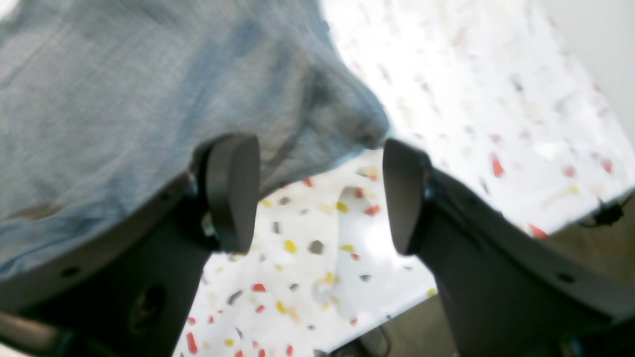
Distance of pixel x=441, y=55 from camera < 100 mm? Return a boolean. false
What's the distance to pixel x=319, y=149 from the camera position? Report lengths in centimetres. 23.2 cm
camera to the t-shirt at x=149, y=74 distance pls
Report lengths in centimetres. 23.3 cm
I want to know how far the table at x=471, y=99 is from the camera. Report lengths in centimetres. 21.2 cm
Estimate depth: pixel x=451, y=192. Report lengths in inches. 3.1 in
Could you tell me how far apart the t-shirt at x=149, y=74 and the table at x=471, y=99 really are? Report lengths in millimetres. 267 mm
